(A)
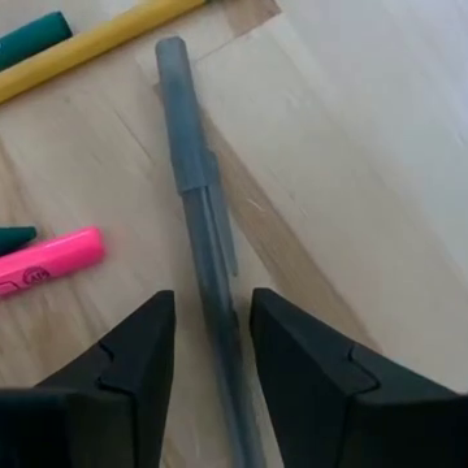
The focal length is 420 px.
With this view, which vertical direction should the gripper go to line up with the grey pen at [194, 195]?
Up
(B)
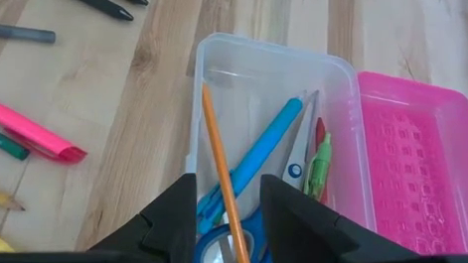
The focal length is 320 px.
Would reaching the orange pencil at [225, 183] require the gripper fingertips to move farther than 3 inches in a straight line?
Yes
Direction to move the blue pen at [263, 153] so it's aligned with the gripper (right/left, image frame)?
Left
